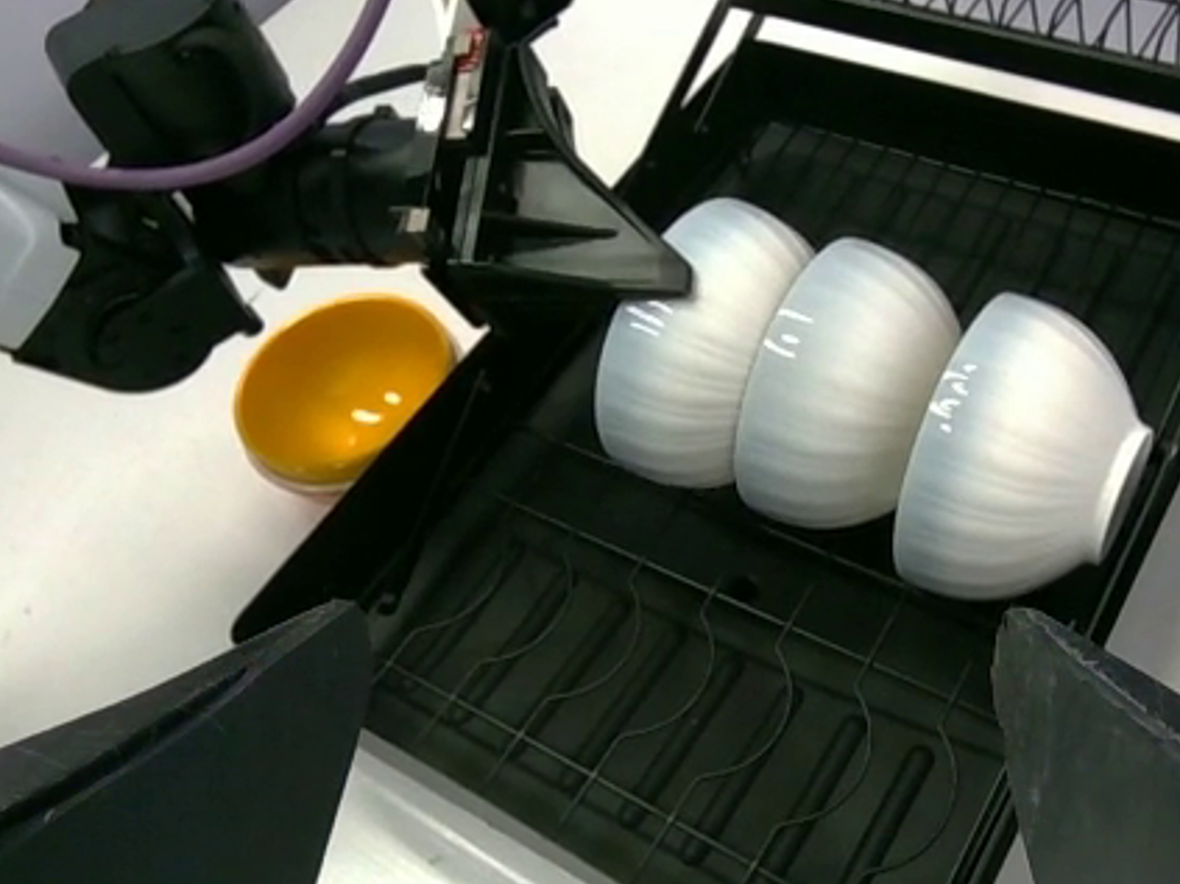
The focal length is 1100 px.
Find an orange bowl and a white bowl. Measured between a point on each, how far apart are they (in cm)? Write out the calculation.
Orange bowl: at (330, 389), depth ≈ 58.0 cm
White bowl: at (863, 333), depth ≈ 39.7 cm
Difference across the image ≈ 25.6 cm
Depth difference = 58.0 - 39.7 = 18.3 cm
Total distance = sqrt(difference across the image^2 + depth difference^2) = sqrt(25.6^2 + 18.3^2) = 31.5 cm
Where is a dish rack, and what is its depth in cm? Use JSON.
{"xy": [696, 695], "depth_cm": 46.9}
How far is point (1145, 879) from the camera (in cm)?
9.6
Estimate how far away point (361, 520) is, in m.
0.468
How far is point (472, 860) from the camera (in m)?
0.470
